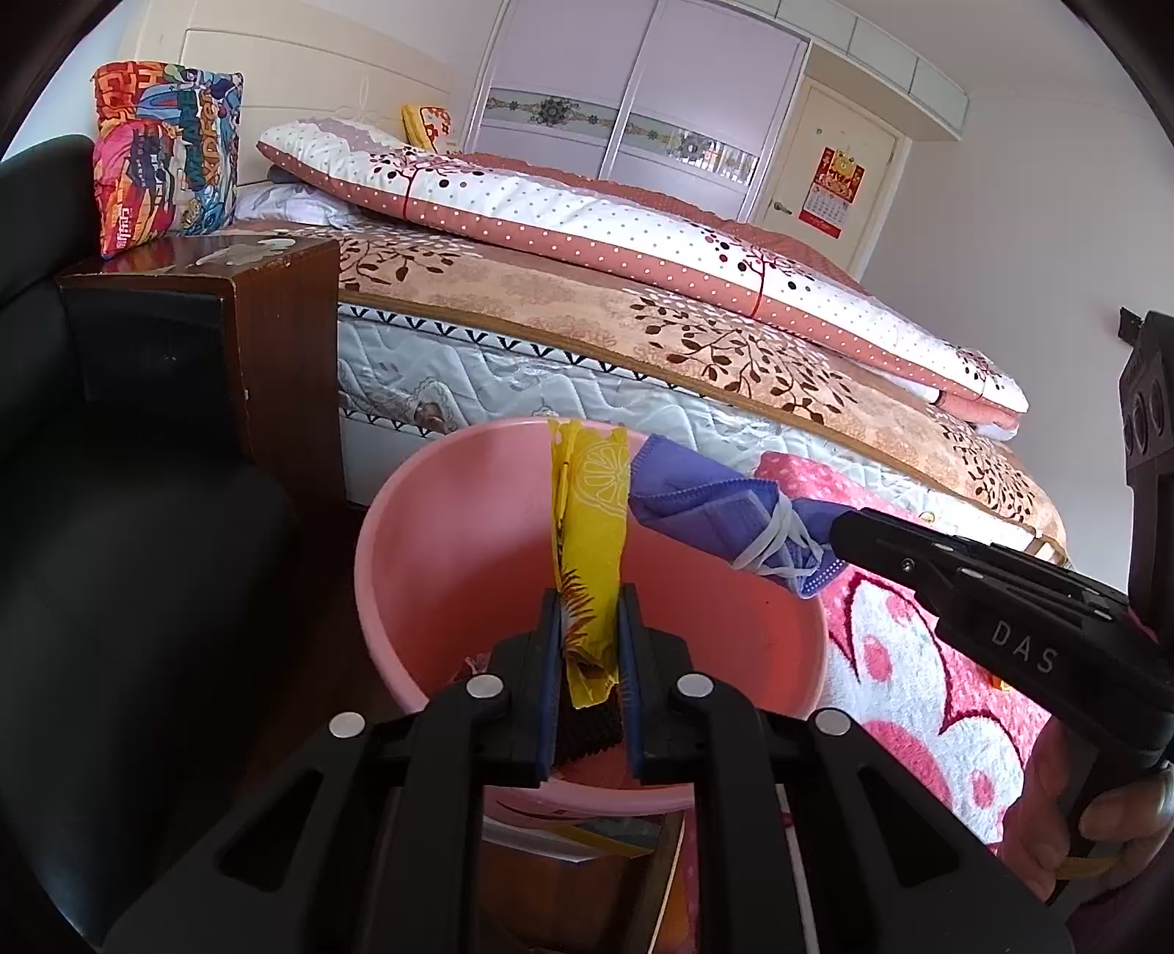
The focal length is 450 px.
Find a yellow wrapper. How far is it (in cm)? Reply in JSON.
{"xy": [588, 461], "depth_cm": 14.3}
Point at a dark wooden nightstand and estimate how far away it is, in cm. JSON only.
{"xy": [221, 329], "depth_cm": 28.7}
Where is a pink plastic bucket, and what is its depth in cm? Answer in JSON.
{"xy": [454, 574], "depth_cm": 26.4}
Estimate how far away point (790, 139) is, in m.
2.30
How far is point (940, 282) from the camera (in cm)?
196.6
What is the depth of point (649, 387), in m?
0.54
